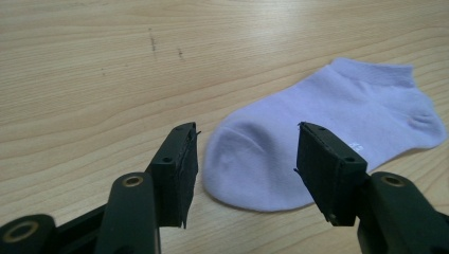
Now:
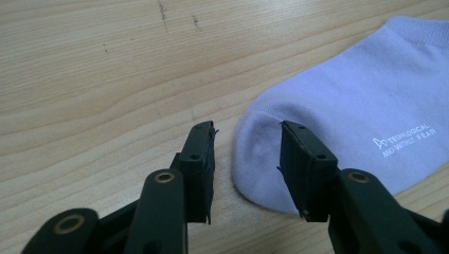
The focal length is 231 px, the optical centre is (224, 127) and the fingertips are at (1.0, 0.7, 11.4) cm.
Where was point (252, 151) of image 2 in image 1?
[219, 159]
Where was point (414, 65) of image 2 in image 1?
[349, 96]
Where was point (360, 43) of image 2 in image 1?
[309, 78]
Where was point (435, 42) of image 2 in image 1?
[366, 79]
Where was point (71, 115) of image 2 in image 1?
[71, 126]
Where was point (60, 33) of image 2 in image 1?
[65, 57]
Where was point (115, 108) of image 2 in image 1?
[109, 121]
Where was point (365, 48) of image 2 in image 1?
[313, 81]
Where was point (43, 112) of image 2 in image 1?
[47, 123]
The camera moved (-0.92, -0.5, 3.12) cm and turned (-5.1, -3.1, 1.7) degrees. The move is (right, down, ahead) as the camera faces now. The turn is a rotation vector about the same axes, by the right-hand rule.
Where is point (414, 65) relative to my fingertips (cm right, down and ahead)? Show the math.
In image 1: (349, 96)
Lens distortion: small
With the camera's turn undone = (349, 96) rotated by (5.1, 3.1, -1.7) degrees = (367, 69)
Shift in x = 367 - 414 = -47 px
Pixels from centre = 367 - 224 = 143 px
Depth = (focal length * move right - pixels from centre * move ahead) / shift = (231 * (-0.92) - 143 * 3.12) / (-47) = (-212.52 - 446.16) / (-47) = -658.68 / (-47) = 14.0 cm
Right of the camera: about 11.7 cm
Down from the camera: about -3.8 cm
Offset = (right, down, depth) - fingertips = (11.7, -3.8, 14.0) - (1.0, 0.7, 11.4) = (10.7, -4.5, 2.6) cm
Between the fingers? no
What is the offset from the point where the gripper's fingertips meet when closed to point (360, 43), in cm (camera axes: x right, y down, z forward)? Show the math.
In image 1: (309, 78)
Lens distortion: small
With the camera's turn undone = (309, 78) rotated by (5.1, 3.1, -1.7) degrees = (324, 52)
Shift in x = 324 - 360 = -36 px
Pixels from centre = 324 - 224 = 100 px
Depth = (focal length * move right - pixels from centre * move ahead) / shift = (231 * (-0.92) - 100 * 3.12) / (-36) = (-212.52 - 312) / (-36) = -524.52 / (-36) = 14.6 cm
Right of the camera = (x - centre x) * depth / focal length = (360 - 224) * 14.6 / 231 = 8.6 cm
Down from the camera = (y - centre y) * depth / focal length = (43 - 127) * 14.6 / 231 = -5.3 cm
Offset = (right, down, depth) - fingertips = (8.6, -5.3, 14.6) - (1.0, 0.7, 11.4) = (7.6, -6.0, 3.2) cm
Between the fingers? no
